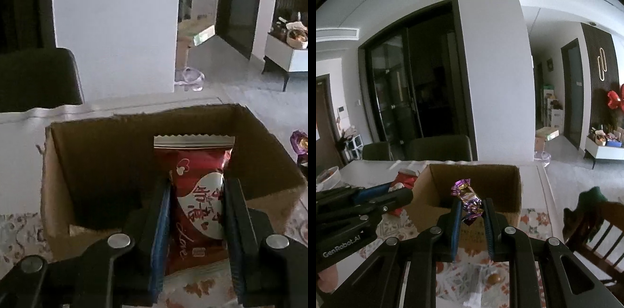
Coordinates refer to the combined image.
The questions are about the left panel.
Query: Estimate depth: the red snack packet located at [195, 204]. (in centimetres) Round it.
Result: Along the camera's viewing axis, the red snack packet located at [195, 204] is 11 centimetres out.
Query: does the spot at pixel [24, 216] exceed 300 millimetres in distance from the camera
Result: yes
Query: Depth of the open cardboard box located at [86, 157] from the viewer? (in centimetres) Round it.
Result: The open cardboard box located at [86, 157] lies at roughly 34 centimetres from the camera.
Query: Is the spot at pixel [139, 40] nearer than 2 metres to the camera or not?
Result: yes
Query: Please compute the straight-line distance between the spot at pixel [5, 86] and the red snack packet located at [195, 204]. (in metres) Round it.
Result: In the real scene, the spot at pixel [5, 86] and the red snack packet located at [195, 204] are separated by 0.64 metres, point to point.
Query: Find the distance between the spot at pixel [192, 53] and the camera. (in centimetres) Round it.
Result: In this image, the depth of the spot at pixel [192, 53] is roughly 282 centimetres.
